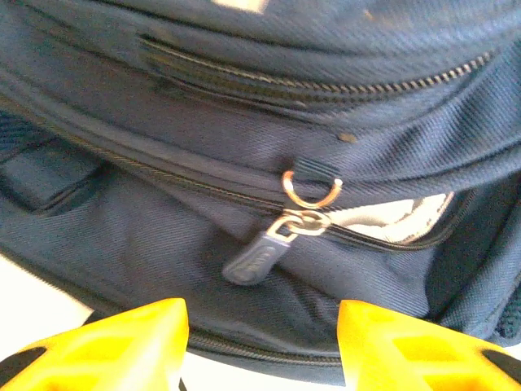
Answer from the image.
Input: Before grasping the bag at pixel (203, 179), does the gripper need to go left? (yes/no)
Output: yes
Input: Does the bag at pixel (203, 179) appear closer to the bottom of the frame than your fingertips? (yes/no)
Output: no
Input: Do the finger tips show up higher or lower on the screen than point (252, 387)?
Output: higher
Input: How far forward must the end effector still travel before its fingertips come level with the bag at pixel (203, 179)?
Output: ~0.8 inches
